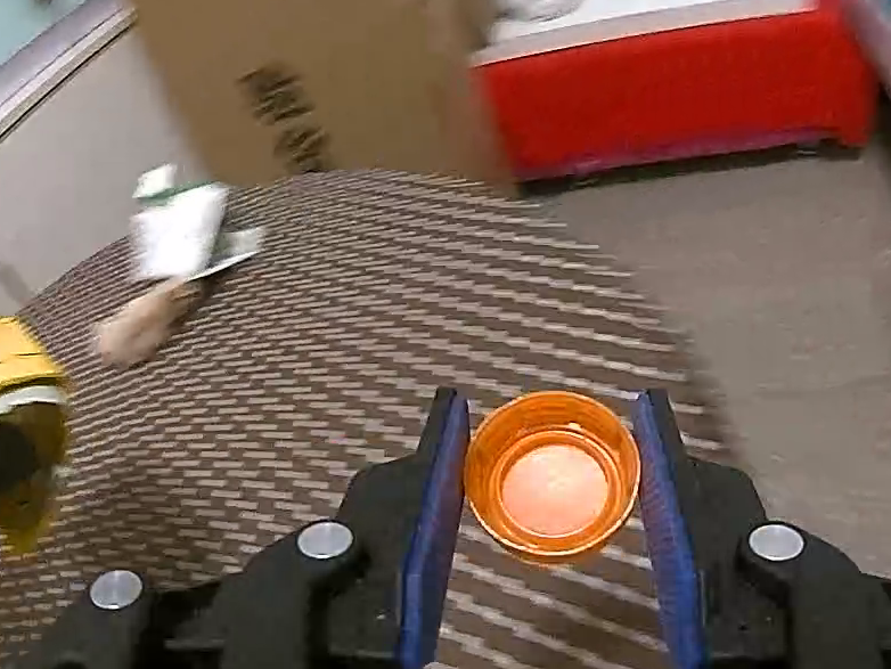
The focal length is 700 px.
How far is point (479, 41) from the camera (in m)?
1.398
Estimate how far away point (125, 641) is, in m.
0.055
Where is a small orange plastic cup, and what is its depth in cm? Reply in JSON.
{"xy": [550, 465], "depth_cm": 12.7}
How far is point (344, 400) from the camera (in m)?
0.294
